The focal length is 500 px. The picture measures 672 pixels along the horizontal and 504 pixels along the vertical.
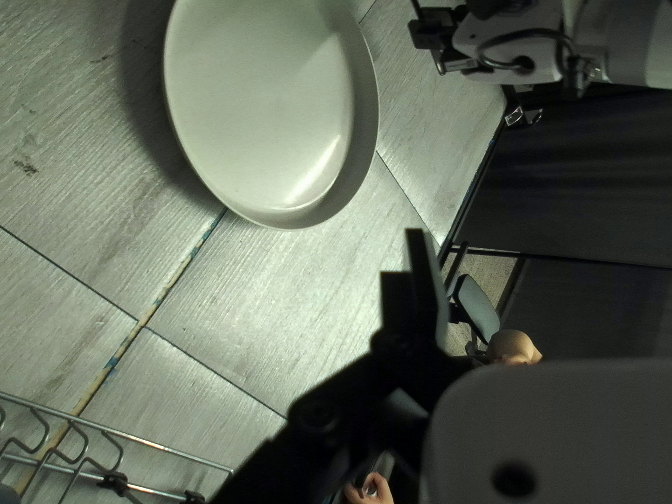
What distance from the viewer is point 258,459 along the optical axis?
0.302 ft

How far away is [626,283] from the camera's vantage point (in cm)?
243.1

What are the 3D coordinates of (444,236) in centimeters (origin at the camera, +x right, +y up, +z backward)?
(15.7, 2.2, -71.8)

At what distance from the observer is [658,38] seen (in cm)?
35.3

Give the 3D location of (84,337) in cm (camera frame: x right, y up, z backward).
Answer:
(-18.3, -6.2, -38.0)

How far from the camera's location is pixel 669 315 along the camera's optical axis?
7.365 ft

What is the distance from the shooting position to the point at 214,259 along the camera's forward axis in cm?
45.3

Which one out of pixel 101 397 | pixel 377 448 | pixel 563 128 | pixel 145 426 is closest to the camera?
pixel 377 448

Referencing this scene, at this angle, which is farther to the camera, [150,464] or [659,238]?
[659,238]

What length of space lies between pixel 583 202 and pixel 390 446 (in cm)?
229.0

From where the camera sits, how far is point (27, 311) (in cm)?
35.4

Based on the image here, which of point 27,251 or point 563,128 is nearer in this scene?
point 27,251

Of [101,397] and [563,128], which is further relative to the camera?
[563,128]

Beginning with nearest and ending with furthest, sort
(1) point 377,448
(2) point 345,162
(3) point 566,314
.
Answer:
(1) point 377,448
(2) point 345,162
(3) point 566,314

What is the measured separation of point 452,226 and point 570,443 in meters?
0.683

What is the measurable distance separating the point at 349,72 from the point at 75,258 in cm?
33.7

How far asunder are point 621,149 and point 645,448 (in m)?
2.242

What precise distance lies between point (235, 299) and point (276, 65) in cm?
22.6

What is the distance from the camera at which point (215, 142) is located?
1.456 feet

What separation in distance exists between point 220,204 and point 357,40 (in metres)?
0.236

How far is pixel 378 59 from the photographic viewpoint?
23.40 inches

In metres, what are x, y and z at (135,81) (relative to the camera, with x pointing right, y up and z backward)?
(-0.153, 0.131, -0.396)

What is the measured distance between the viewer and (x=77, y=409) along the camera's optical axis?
0.379m
